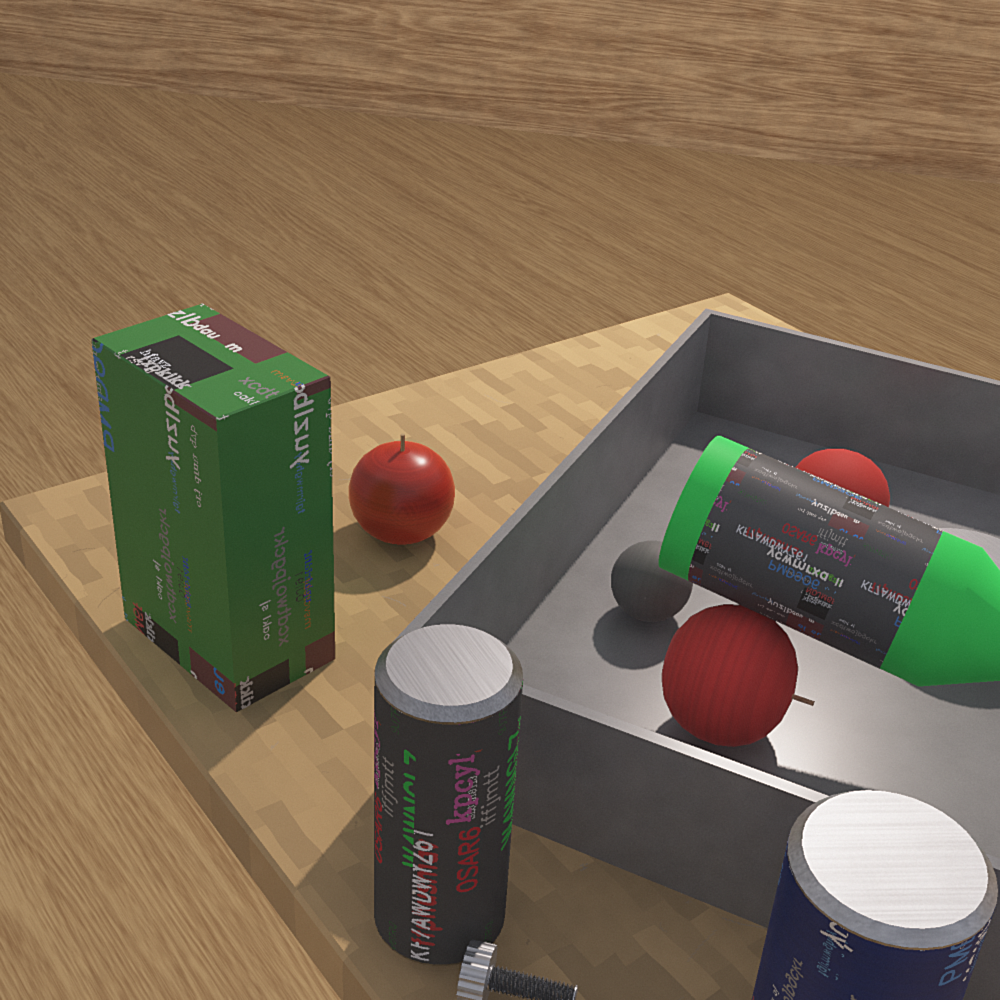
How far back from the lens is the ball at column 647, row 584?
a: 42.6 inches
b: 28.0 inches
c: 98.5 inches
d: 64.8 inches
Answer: b
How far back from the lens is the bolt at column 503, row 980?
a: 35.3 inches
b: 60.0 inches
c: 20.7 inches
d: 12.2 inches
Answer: c
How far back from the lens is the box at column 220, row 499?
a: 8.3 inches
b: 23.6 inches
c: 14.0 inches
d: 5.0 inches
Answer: b
